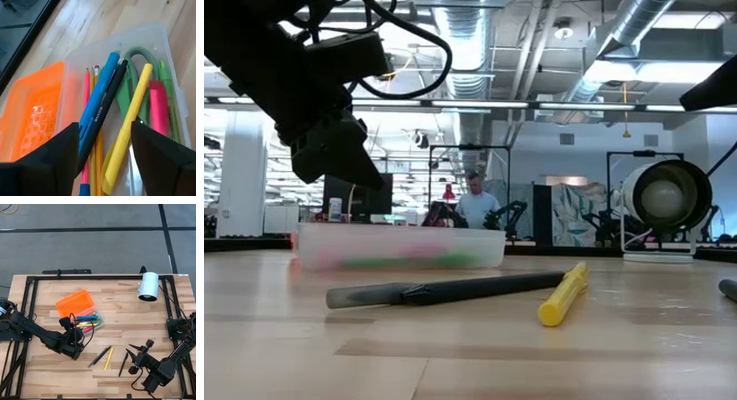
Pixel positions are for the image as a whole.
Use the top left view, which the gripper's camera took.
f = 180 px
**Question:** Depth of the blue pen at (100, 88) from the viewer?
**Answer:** 0.208 m.

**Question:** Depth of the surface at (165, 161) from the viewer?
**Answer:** 0.068 m.

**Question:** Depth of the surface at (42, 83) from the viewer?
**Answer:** 0.298 m.

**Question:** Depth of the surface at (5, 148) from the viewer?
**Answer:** 0.270 m.

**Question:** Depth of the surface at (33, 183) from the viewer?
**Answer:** 0.040 m.

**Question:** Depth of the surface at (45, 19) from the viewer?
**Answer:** 0.443 m.

